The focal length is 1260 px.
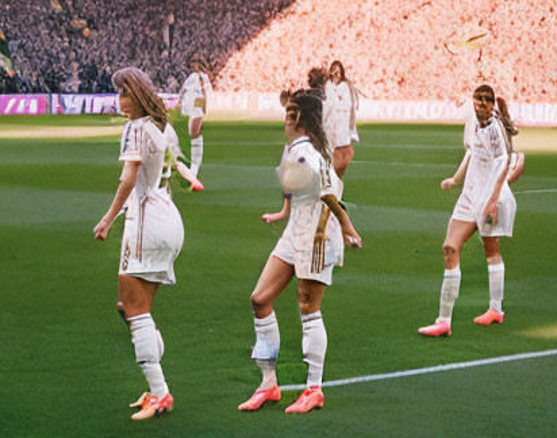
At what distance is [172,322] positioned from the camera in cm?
1105

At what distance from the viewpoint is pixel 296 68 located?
198 feet

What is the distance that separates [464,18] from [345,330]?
46.7 m

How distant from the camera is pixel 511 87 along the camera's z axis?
52366mm

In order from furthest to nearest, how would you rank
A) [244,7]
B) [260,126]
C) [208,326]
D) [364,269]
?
[244,7] > [260,126] > [364,269] > [208,326]

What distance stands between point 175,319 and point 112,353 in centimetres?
143

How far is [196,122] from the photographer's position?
23074 millimetres

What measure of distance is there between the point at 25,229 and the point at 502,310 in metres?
7.86

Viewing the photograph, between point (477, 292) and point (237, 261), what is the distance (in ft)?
9.76

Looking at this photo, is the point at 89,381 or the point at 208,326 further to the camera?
the point at 208,326

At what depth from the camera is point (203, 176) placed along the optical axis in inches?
1003

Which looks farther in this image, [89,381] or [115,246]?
[115,246]

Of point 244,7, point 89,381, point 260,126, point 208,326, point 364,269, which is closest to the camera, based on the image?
point 89,381

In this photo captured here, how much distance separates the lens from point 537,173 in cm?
2688

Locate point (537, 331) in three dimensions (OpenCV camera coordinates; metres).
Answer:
(2.20, 0.96, 11.01)

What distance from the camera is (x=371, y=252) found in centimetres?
1561

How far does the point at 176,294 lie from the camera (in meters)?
12.4

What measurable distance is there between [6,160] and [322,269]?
2221 centimetres

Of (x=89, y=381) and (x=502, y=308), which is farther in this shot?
(x=502, y=308)

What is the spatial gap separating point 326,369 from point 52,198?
1254cm

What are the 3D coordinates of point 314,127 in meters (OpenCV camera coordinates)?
(0.22, -0.57, 7.94)

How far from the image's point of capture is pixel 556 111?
48.7m

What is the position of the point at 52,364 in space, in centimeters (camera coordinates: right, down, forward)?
(-169, 108, 934)
